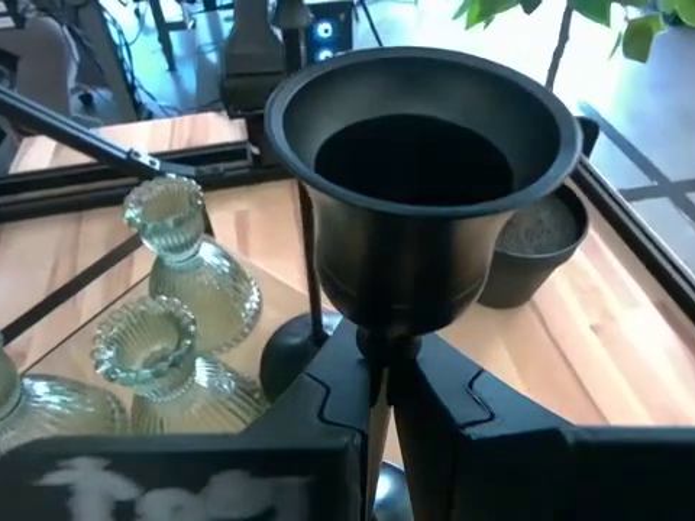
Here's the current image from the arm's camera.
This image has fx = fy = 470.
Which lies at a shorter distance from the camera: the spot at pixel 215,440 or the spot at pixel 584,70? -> spot at pixel 215,440
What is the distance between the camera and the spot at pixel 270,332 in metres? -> 0.285
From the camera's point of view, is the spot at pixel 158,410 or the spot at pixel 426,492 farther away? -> spot at pixel 158,410
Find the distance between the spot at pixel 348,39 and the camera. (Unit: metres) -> 2.171
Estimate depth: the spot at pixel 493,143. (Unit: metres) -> 0.084
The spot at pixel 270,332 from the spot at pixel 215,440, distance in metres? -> 0.253
